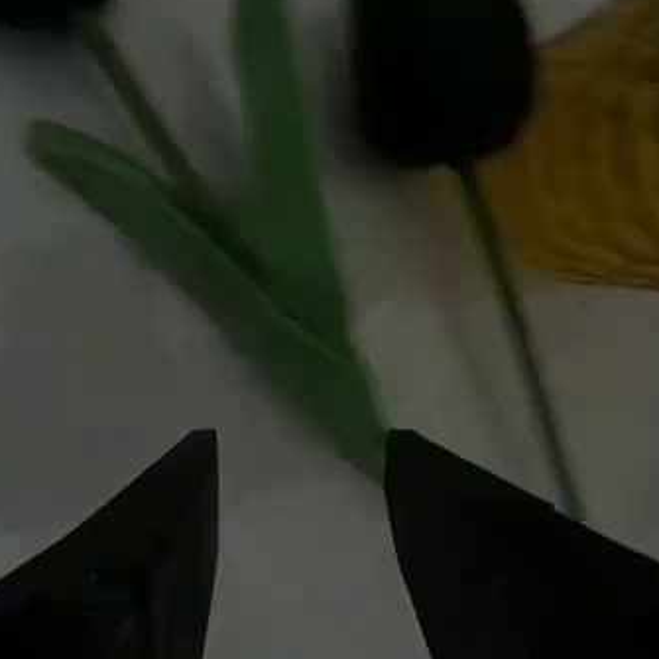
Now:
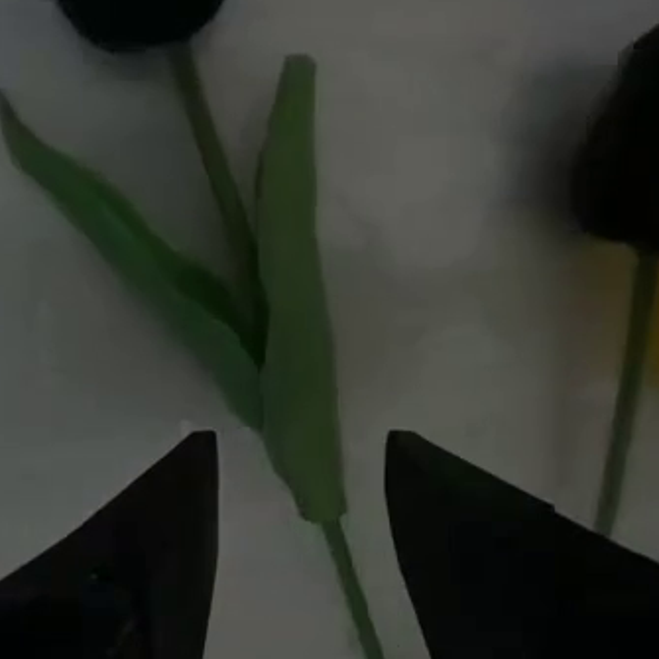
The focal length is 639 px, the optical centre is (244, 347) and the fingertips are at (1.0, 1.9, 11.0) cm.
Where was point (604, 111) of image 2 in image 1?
[354, 45]
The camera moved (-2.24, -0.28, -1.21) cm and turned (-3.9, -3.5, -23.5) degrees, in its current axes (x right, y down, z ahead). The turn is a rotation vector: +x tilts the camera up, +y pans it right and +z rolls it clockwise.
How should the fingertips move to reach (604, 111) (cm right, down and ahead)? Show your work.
Same point in image 1: (354, 45)
Lens distortion: small
Without the rotation = (354, 45) rotated by (3.9, 3.5, 23.5) degrees = (525, 67)
Parallax in x = 525 - 604 = -79 px
Pixels from centre = 525 - 244 = 281 px
Depth = (focal length * move right - pixels from centre * move ahead) / parallax = (639 * (-2.24) - 281 * (-1.21)) / (-79) = (-1431.36 - (-340.01)) / (-79) = -1091.35 / (-79) = 13.8 cm
Right of the camera: about 7.9 cm
Down from the camera: about -5.2 cm
Offset = (right, down, depth) - fingertips = (7.9, -5.2, 13.8) - (1.0, 1.9, 11.0) = (6.9, -7.1, 2.8) cm
Between the fingers? no
